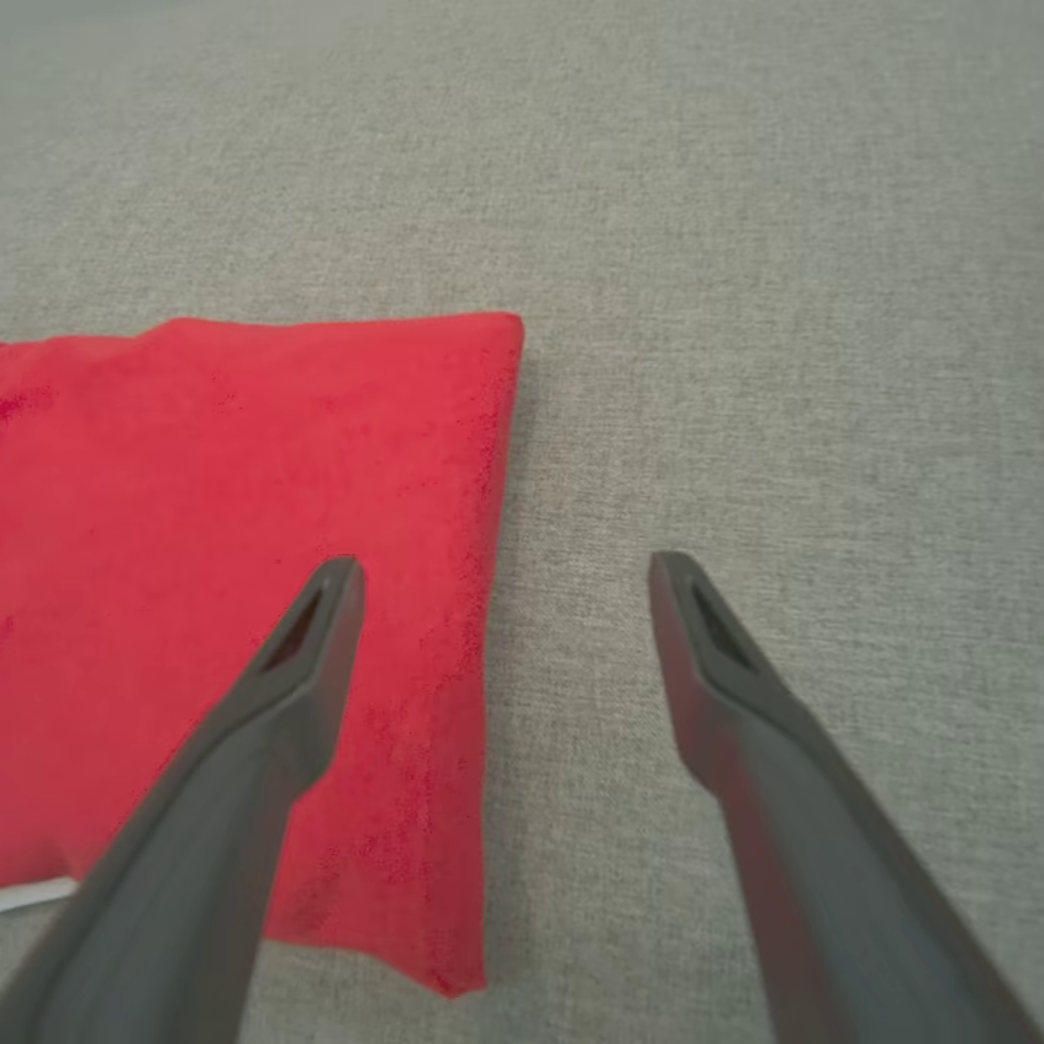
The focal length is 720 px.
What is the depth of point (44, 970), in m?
0.054
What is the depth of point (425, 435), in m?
0.170
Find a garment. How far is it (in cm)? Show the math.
Pixel: (129, 579)
Edge pixels: (48, 885), (81, 336)
Apparent span = √((81 - 48)² + (885 - 336)²) = 550 px
Physical span ≈ 14.4 cm
Depth = focal length · physical span / apparent span = 720 · 14.4 / 550 = 18.9 cm
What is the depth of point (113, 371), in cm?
19.9
